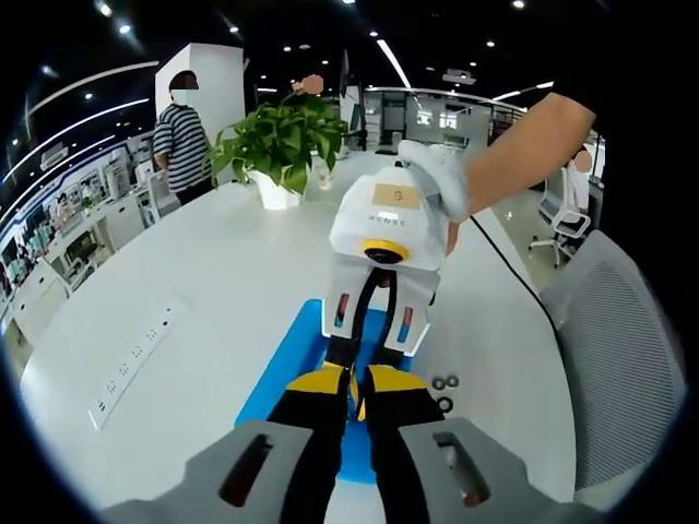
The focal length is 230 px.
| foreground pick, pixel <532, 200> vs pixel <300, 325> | pixel <300, 325> |
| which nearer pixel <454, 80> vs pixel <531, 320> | pixel <531, 320> |
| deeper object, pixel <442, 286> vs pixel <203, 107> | pixel <203, 107> |
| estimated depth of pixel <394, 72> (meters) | 3.9 |
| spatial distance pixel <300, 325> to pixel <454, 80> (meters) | 5.9 |
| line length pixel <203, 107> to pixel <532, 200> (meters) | 5.4 |
